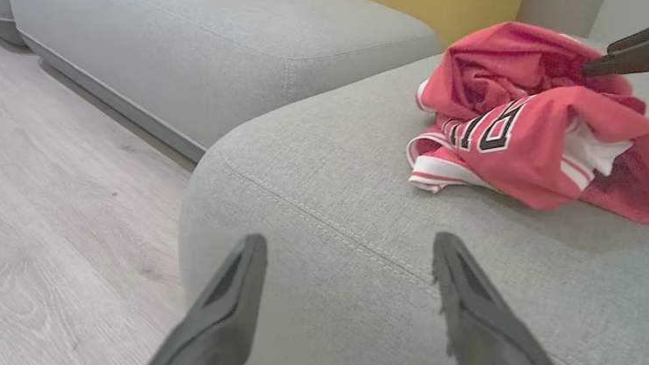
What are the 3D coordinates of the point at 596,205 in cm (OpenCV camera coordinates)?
(23.2, 1.9, 34.5)

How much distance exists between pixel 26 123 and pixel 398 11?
955 millimetres

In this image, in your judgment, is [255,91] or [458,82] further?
[255,91]

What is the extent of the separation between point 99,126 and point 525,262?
1.108 m

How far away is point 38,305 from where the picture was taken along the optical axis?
65.4cm

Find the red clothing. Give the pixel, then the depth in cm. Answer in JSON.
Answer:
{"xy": [547, 164], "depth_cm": 28.4}

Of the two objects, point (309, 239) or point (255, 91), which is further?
point (255, 91)

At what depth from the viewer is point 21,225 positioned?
79.4cm

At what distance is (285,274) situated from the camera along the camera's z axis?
0.366m

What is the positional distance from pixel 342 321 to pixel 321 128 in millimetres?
198

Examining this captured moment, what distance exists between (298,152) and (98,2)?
839mm

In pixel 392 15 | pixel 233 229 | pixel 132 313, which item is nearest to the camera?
pixel 233 229

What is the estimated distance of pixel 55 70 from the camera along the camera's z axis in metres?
1.397

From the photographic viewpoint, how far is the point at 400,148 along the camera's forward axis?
15.92 inches

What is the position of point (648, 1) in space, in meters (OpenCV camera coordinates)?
(0.891, -0.504, 1.095)

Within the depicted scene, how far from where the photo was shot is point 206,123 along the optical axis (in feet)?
2.743

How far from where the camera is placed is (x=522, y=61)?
1.114 ft

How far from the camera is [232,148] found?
1.430 feet
